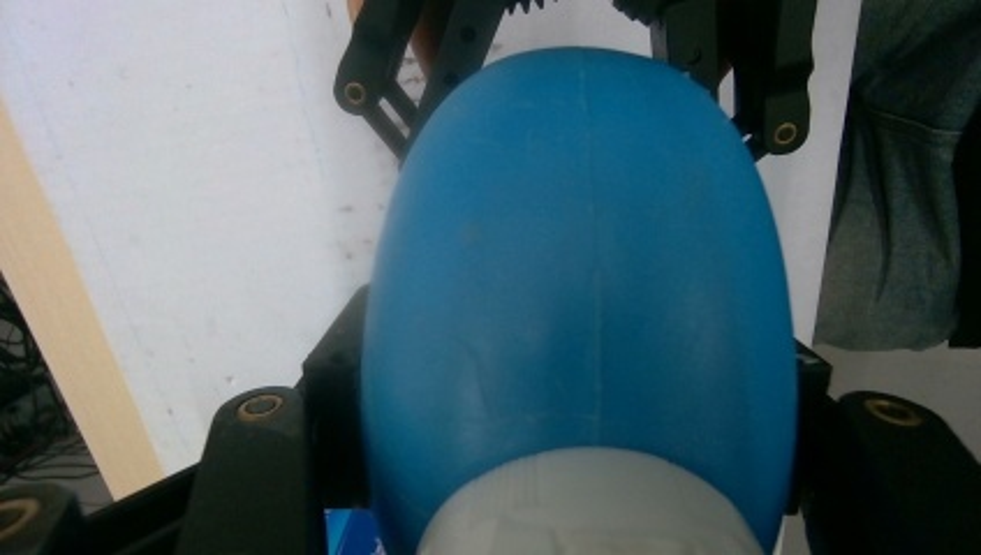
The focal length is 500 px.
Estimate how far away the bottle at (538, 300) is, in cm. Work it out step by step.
Actual size ≈ 5.9 cm
Endpoints: (369, 300), (787, 300)
Apparent size = 787 − 369 = 418 px
Depth = focal length × actual size / apparent size = 500 × 5.9 / 418 = 7.1 cm
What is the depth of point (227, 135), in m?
0.312
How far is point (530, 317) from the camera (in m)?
0.065
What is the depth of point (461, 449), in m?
0.064
